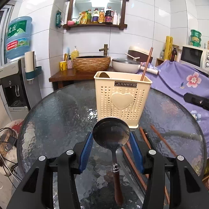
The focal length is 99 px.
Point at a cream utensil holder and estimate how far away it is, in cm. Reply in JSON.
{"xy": [122, 103], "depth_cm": 25.2}
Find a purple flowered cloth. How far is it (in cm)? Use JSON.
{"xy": [192, 83], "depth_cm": 62.6}
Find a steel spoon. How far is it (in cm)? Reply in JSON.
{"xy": [110, 127], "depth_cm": 12.1}
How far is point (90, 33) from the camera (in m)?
0.929
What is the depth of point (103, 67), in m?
0.866
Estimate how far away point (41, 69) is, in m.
0.674
